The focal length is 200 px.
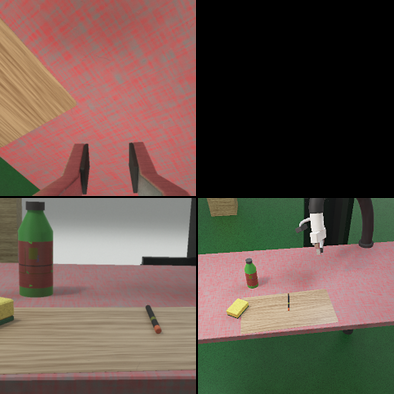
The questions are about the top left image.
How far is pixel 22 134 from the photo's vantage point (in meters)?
0.366

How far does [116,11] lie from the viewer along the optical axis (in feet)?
0.696

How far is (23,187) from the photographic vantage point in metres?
2.216

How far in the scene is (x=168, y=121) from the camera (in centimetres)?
27.6

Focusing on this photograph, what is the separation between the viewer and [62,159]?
0.380m

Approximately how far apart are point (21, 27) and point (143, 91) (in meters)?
0.172

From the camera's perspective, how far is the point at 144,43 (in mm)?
224

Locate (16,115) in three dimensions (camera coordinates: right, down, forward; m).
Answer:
(-0.135, 0.028, 0.340)

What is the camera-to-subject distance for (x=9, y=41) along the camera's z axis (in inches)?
10.38

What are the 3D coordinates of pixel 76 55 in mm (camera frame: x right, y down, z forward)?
(-27, -53, 253)

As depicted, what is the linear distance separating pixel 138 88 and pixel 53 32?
12.6 centimetres

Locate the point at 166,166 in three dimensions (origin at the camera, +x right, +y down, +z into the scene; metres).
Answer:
(0.114, 0.113, 0.328)

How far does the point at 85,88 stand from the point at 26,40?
9.6cm

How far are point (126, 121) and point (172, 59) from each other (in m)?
0.112

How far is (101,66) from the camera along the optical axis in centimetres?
25.3

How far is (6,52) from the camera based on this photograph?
0.275 meters
